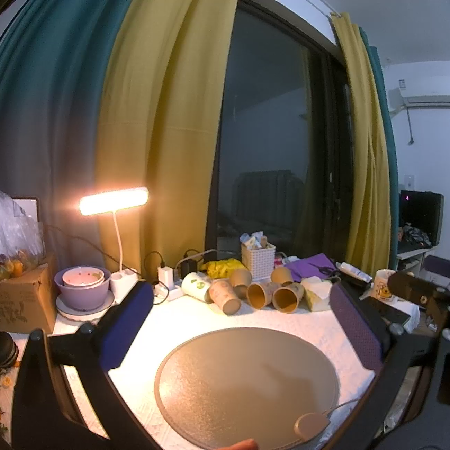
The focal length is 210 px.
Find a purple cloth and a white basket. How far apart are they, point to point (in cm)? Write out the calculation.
Purple cloth: pixel (302, 269), depth ≈ 75.2 cm
White basket: pixel (259, 261), depth ≈ 73.6 cm
Gap in the image plane ≈ 16.5 cm
Depth gap = 75.2 - 73.6 = 1.6 cm
Total distance = √(gap in the image plane² + depth gap²) = √(16.5² + 1.6²) = 16.6 cm
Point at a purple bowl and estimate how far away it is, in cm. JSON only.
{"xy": [88, 297], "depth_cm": 38.8}
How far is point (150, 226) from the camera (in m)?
0.59
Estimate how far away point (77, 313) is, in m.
0.37
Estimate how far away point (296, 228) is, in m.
1.16
